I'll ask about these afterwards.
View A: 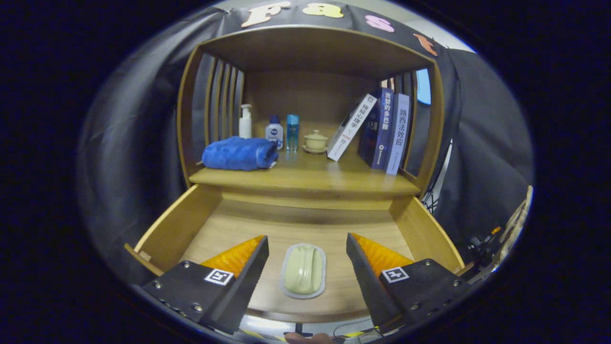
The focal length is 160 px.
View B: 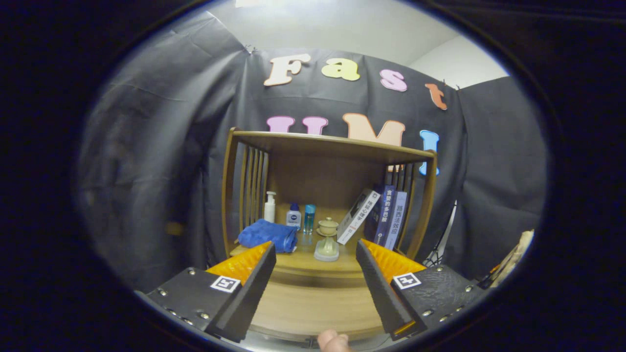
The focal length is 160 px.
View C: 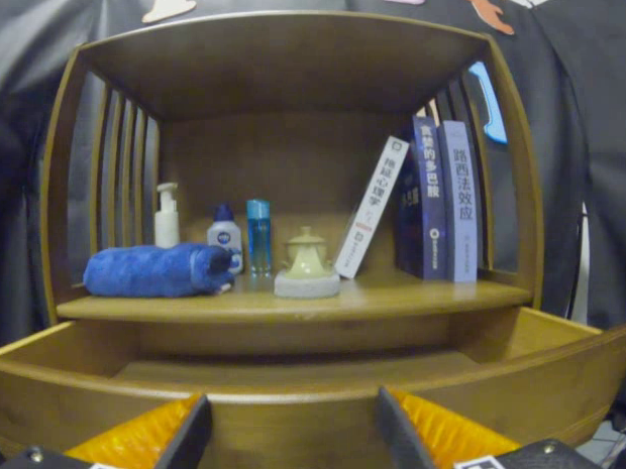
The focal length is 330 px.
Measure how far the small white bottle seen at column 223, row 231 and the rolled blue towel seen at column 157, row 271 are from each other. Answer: Around 9.3 inches
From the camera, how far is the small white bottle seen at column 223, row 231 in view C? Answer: Around 22.2 inches
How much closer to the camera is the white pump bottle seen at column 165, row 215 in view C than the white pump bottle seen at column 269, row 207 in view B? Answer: 3.4 inches
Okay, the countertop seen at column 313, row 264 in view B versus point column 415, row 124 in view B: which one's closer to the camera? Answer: The countertop seen at column 313, row 264 in view B
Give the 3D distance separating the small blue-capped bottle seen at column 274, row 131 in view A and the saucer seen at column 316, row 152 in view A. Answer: Around 6.5 inches
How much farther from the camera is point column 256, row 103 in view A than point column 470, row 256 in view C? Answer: 4.5 inches
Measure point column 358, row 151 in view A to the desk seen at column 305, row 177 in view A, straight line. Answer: Around 13.0 inches
